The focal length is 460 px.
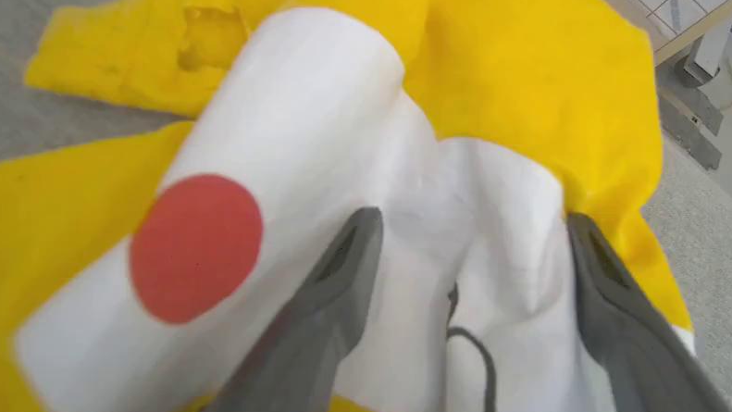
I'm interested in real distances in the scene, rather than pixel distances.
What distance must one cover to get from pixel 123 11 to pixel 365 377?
0.091 m

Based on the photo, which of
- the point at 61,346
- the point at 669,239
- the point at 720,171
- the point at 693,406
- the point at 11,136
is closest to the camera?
the point at 693,406

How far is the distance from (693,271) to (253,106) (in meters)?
0.142

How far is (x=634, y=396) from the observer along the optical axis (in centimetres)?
6.2

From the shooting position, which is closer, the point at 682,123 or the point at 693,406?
the point at 693,406

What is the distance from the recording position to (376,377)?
0.096 metres

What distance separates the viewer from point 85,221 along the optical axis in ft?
0.299

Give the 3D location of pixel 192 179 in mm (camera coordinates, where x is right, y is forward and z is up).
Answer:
(-27, 78, 4)

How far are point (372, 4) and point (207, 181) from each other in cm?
4.5

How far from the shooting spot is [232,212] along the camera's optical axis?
79 millimetres

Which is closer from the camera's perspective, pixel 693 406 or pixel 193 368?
pixel 693 406

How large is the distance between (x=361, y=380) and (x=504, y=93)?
0.068 m

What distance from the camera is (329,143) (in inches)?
3.46

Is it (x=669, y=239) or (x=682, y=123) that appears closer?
(x=669, y=239)

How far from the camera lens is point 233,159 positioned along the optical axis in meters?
0.079

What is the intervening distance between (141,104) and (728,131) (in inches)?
32.40

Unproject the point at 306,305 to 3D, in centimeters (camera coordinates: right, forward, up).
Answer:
(-0.9, 7.8, -1.6)

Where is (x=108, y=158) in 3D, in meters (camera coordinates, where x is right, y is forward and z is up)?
(-0.047, 0.094, 0.009)

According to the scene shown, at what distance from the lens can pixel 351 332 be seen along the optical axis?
8.6cm

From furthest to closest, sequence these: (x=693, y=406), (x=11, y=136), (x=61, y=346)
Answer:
(x=11, y=136) > (x=61, y=346) > (x=693, y=406)

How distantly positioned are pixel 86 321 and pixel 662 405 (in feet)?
0.271

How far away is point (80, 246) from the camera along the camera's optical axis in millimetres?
90

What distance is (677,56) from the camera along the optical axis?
597 mm
